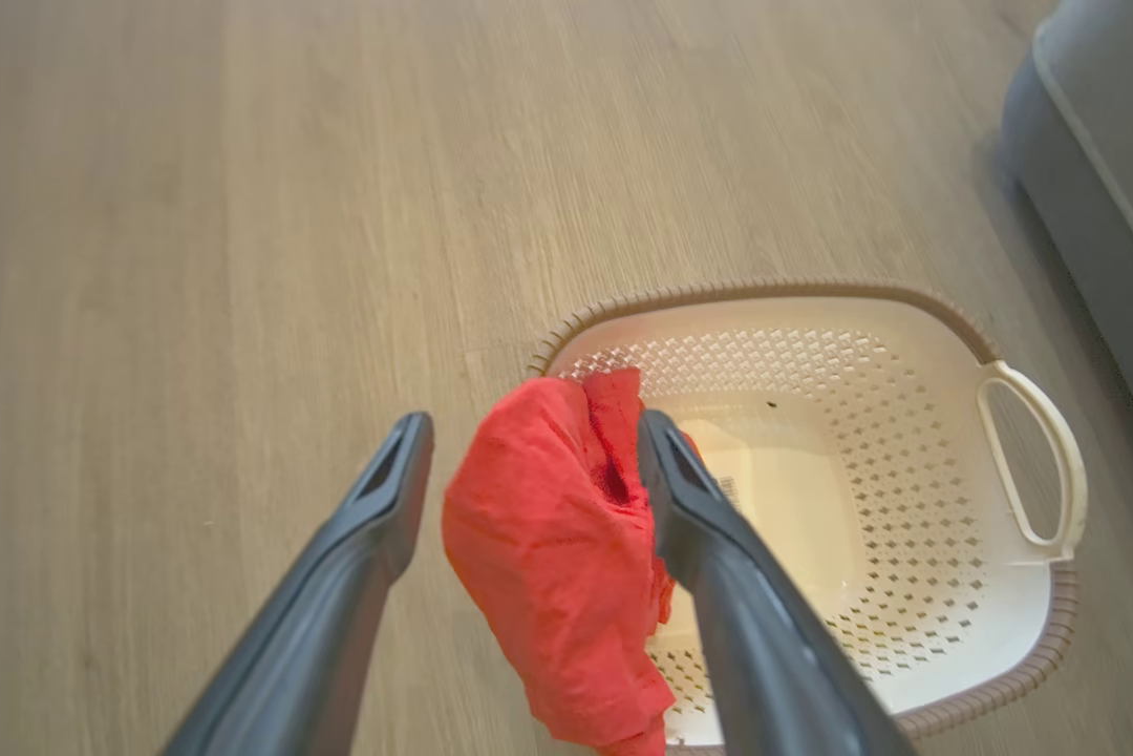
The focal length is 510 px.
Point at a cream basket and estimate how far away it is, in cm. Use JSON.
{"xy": [818, 376], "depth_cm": 39.0}
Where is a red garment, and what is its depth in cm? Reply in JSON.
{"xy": [548, 516], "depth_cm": 22.9}
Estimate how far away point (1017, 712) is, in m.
0.382
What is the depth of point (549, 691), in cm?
22.3
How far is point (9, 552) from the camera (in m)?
0.369
